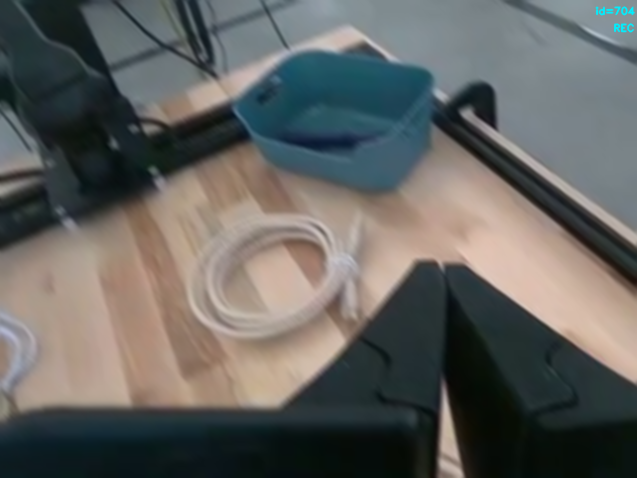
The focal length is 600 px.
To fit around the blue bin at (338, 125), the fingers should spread twenty-two centimetres.
